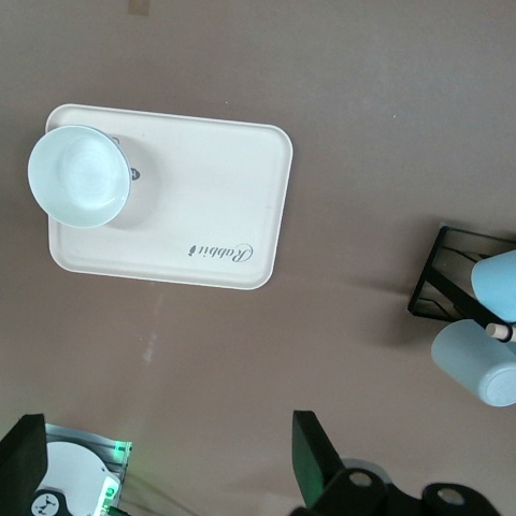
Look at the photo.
> Determine the physical width of the glossy light blue cup located at [79, 169]. Roughly is fine. Say it as you would aloud.
Twelve centimetres.
